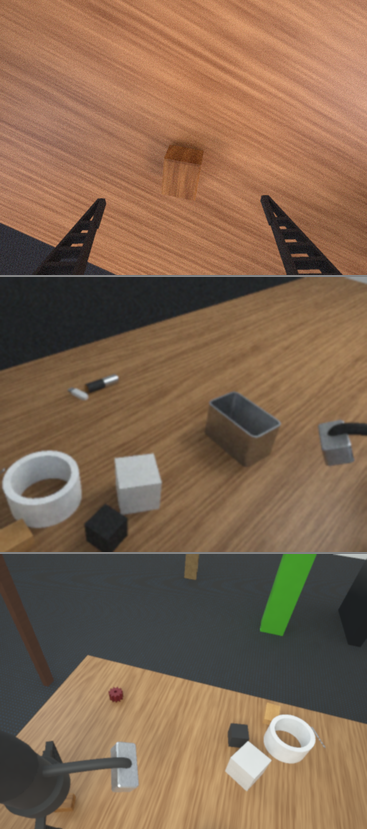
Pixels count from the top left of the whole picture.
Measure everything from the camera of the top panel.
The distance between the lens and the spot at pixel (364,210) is 18.0 centimetres.
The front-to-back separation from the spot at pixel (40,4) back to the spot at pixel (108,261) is 12.1 centimetres.
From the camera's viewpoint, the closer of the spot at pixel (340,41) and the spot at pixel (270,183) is the spot at pixel (340,41).
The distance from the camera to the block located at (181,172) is 16.5 centimetres.
